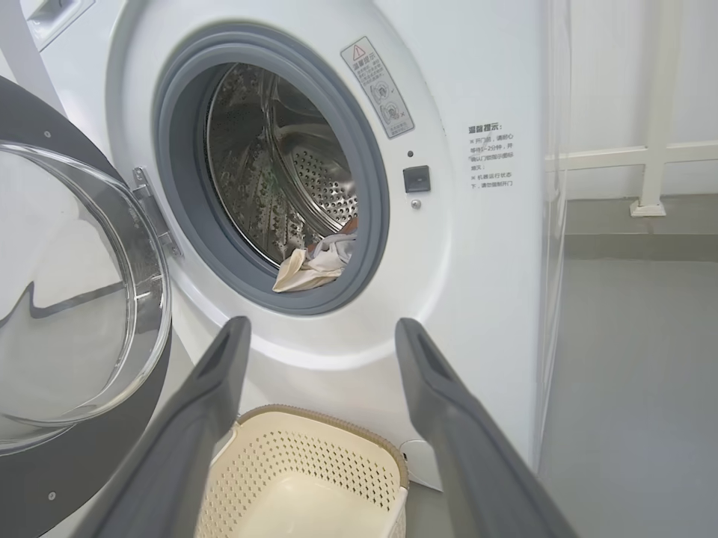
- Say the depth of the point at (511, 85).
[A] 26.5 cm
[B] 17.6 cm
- [A]
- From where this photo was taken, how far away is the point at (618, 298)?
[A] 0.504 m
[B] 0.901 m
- [B]
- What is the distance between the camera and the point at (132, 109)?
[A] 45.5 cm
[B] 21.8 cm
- [A]
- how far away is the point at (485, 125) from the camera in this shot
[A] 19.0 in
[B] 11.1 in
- [B]
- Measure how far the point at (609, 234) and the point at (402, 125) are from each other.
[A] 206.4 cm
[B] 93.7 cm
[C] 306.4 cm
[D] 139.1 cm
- [B]
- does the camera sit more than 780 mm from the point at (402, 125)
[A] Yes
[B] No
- [B]
